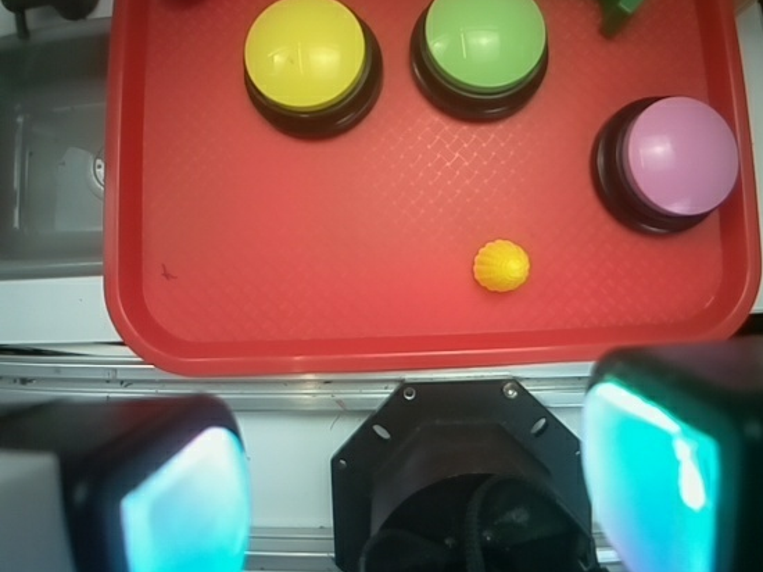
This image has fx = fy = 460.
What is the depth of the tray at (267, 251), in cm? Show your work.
Real size ≈ 41.5 cm
Edge pixels: (107, 149), (748, 138)
Size in the image = √((748 − 107)² + (149 − 138)²) = 641 px
Distance from the camera = focal length × real size ÷ size in the image = 460 × 41.5 ÷ 641 = 29.8 cm
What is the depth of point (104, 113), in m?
0.30
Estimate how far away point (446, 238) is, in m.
0.29
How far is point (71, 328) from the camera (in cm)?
29.5
